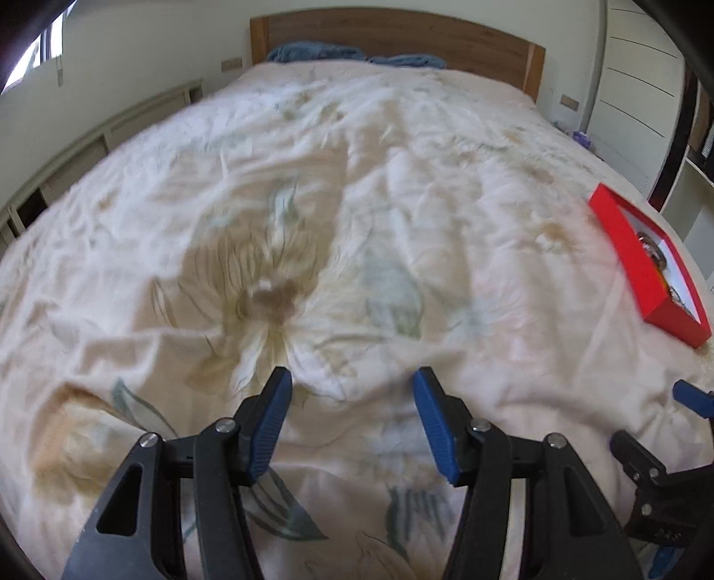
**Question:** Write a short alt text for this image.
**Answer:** Gripper jaws above a floral-covered bed with a red box on it.

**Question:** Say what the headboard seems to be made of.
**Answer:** Wood

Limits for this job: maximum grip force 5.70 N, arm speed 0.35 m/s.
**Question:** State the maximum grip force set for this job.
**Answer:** 5.70 N

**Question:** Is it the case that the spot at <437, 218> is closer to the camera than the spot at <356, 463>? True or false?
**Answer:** False.

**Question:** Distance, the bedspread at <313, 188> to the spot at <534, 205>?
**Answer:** 228 millimeters.

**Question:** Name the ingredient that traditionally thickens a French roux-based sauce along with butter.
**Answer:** Flour

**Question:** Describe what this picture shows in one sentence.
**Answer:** A gripper's dark jaws with blue pads reach over a bed with a pale floral cover, with a red open box at the right and a wooden headboard at the far end.

